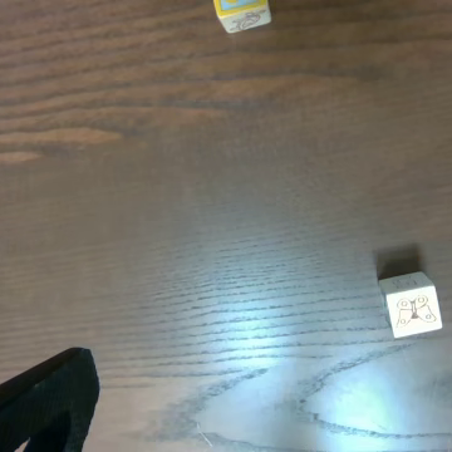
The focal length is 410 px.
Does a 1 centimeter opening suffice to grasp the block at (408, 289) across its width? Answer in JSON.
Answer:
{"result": false}
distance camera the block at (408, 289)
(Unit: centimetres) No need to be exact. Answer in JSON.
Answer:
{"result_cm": 25}
